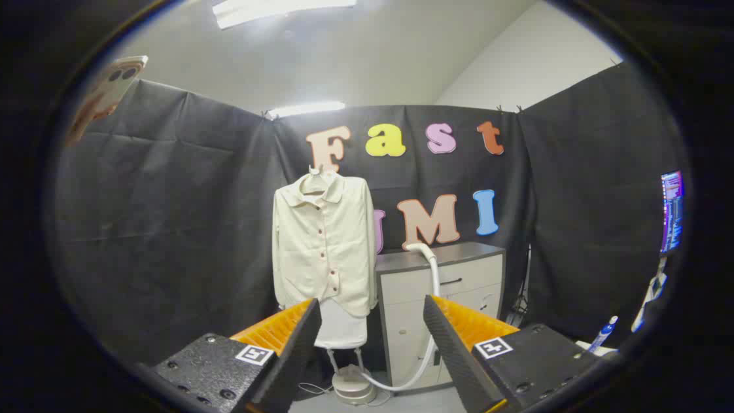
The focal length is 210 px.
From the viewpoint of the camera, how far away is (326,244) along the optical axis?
0.78m

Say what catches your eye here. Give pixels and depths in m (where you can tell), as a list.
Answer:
- pen [603, 332]
- cabinet [405, 307]: 0.734 m
- lit screen [670, 211]
- white panel [341, 329]: 0.719 m
- phone [117, 84]
- hanger [316, 181]

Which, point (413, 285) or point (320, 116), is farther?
point (320, 116)

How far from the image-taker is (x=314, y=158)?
1.16m

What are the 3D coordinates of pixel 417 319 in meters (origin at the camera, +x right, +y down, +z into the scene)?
(0.202, 0.524, 0.737)

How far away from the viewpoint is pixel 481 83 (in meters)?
1.51

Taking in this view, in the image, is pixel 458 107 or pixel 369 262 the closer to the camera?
pixel 369 262

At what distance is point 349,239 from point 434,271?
0.34 m

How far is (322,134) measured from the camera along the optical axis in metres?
1.17

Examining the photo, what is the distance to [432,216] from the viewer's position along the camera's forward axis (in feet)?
3.79

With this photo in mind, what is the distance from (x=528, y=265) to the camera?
46.48 inches

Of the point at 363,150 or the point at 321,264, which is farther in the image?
the point at 363,150

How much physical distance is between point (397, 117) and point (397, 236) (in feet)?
2.66

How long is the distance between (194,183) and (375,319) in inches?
41.01

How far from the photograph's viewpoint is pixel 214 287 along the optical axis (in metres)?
0.65

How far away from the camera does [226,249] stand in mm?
762

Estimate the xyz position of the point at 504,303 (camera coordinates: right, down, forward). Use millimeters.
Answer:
(1014, 816, 1187)

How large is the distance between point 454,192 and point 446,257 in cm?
53.3
